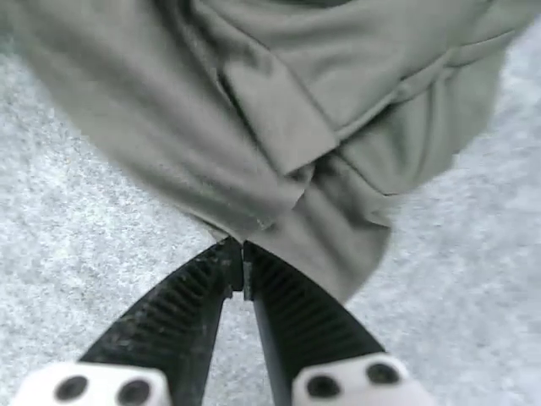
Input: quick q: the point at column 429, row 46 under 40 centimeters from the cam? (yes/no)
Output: yes
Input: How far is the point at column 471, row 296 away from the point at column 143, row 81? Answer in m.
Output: around 0.192 meters
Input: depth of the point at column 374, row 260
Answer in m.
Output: around 0.182 meters
